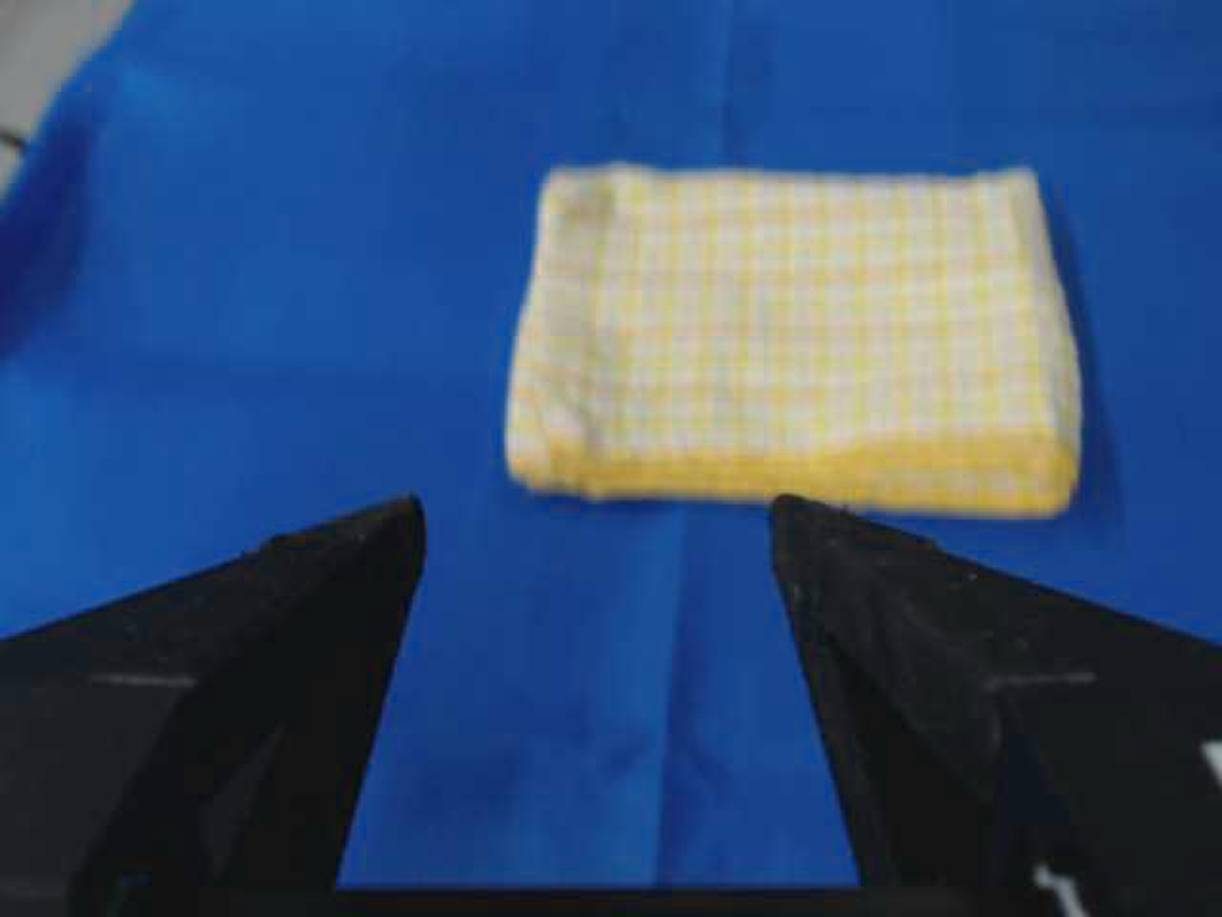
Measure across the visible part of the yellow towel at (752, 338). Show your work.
True size ≈ 17.8 cm
Endpoints: (517, 335), (1071, 343)
Size in the image = √((1071 - 517)² + (343 - 335)²) = 554 px
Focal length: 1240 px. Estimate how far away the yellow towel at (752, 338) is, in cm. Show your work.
Depth = focal length · true size / size in the image = 1240 · 17.8 / 554 = 39.8 cm
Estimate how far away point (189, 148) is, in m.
0.516
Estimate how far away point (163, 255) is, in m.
0.481
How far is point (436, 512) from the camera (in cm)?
39.7
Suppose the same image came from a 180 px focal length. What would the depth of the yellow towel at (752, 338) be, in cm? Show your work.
Depth = focal length · true size / size in the image = 180 · 17.8 / 554 = 5.8 cm
